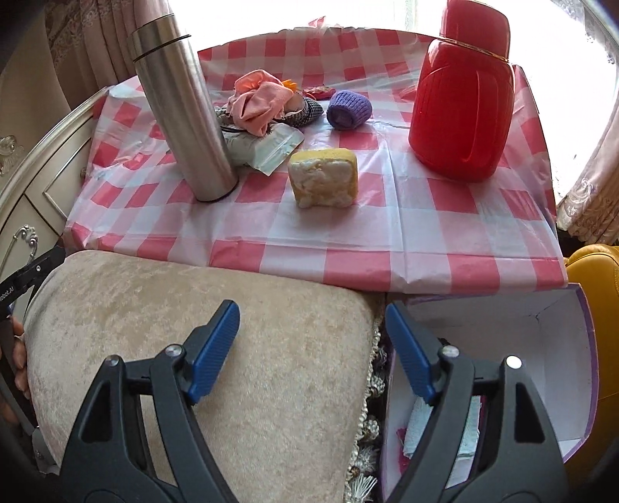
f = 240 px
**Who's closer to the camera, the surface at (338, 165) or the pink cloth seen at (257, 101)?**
the surface at (338, 165)

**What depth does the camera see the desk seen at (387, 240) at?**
21.0 cm

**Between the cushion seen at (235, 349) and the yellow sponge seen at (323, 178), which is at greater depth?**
the yellow sponge

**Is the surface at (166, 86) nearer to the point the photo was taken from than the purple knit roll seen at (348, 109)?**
yes

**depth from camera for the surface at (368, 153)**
29.6 cm

